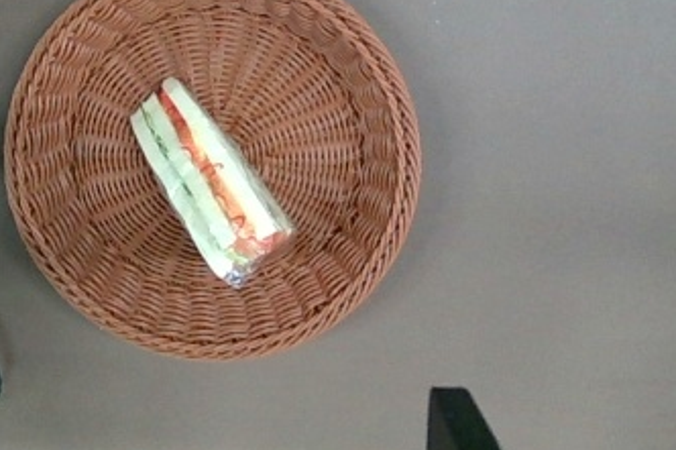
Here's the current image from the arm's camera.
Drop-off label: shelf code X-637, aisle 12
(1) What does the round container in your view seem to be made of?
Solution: Woven wicker
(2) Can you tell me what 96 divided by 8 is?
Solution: 12
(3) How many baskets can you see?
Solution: You can see one basket.
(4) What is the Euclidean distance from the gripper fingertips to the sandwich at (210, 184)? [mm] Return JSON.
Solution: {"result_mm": 352}
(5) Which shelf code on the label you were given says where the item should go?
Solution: X-637
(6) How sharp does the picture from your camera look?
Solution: The picture looks a little soft and low in resolution.
